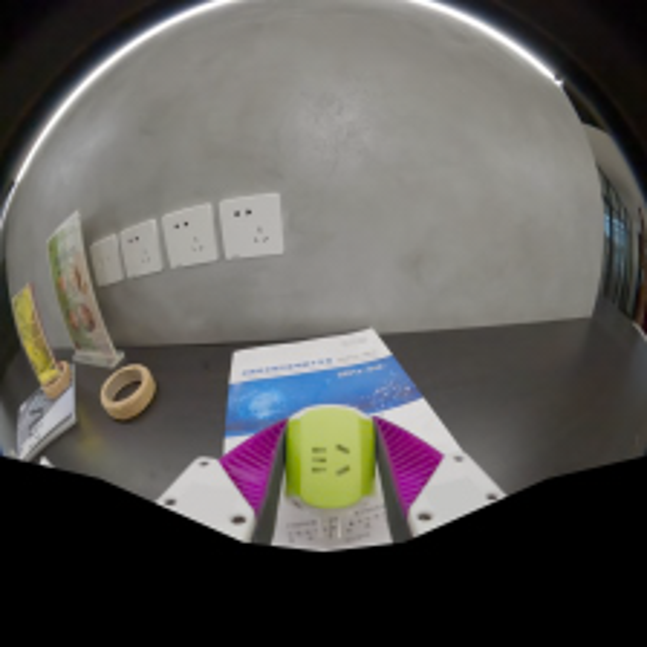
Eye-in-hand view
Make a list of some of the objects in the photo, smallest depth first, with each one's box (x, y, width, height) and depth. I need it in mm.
white booklet: [225, 329, 237, 220], 288 mm
beige tape roll: [101, 364, 55, 58], 311 mm
white wall socket: [162, 205, 55, 64], 319 mm
white wall socket: [121, 220, 41, 57], 320 mm
white wall socket: [220, 194, 63, 66], 323 mm

